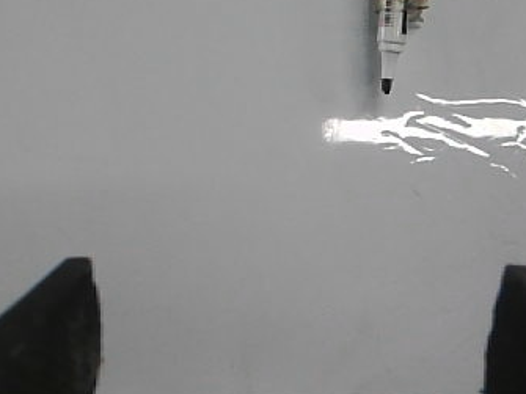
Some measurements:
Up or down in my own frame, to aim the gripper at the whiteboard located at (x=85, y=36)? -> Down
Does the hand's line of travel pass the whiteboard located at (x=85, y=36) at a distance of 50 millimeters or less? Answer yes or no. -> No
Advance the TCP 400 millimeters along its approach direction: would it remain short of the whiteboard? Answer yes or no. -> No
